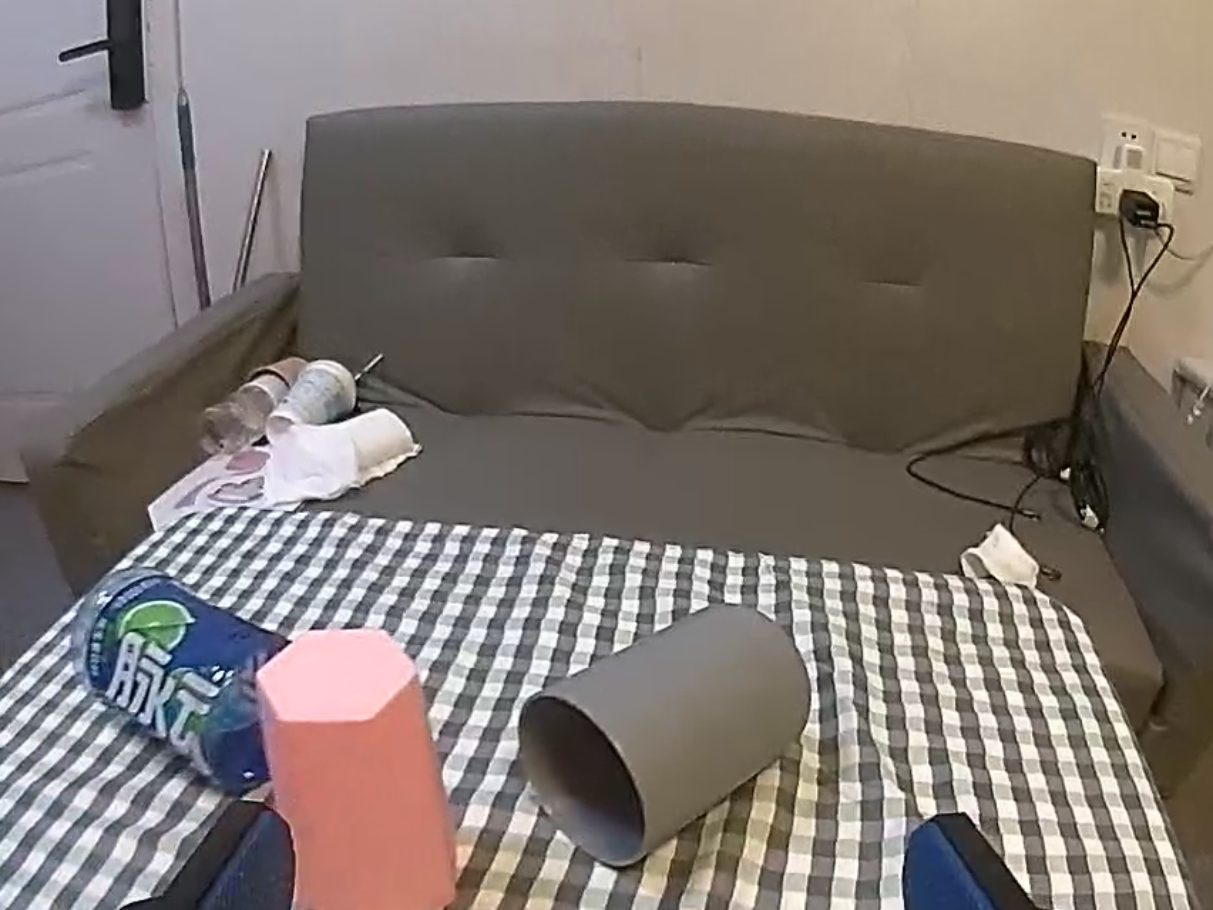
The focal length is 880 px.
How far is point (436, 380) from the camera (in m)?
1.259
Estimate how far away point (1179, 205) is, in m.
1.038
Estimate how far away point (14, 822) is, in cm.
31.3
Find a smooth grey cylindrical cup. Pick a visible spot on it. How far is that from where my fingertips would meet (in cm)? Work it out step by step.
Where the fingertips would meet: pixel (611, 817), depth ≈ 12.9 cm
Smooth grey cylindrical cup: pixel (638, 741), depth ≈ 29.2 cm
Forward = object depth − fingertip depth = 29.2 − 12.9 = 16.3 cm
Right of the fingertips ≈ 1.0 cm
Down from the fingertips ≈ 1.9 cm
Straight-line distance = √(forward² + right² + down²) = √(16.3² + 1.0² + 1.9²) = 16.4 cm
